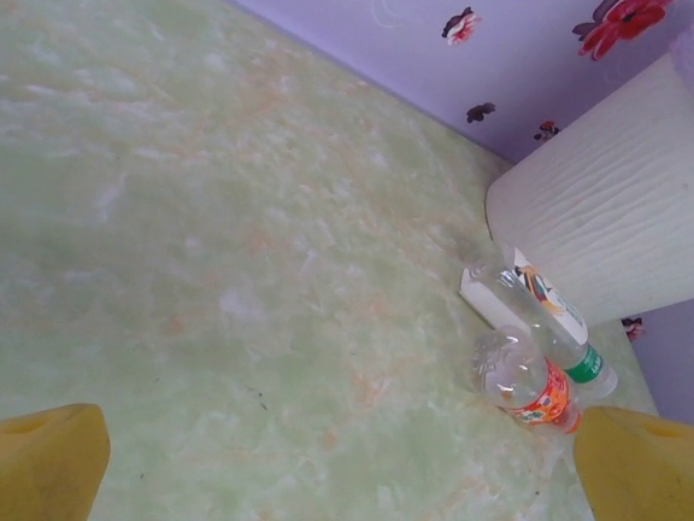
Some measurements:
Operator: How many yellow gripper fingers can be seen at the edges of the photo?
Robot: Two
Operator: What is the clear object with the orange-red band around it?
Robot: It is a plastic bottle.
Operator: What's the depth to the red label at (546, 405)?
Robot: approx. 39.3 cm
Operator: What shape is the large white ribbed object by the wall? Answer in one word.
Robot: Cylindrical
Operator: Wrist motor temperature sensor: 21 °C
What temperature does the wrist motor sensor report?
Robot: 21 °C
